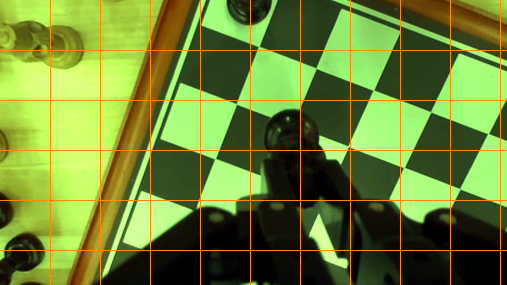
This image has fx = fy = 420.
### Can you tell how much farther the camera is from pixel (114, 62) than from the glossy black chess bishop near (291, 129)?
3.6 inches.

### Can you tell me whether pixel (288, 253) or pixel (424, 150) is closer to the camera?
Pixel (288, 253).

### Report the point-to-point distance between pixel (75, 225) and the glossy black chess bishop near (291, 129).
7.9 inches.

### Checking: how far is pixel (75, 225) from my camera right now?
12.1 inches.

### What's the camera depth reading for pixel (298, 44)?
10.6 inches.

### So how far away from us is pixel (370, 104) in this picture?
10.9 inches.

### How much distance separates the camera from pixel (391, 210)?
5.0 inches.

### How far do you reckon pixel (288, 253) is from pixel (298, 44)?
7.7 inches.

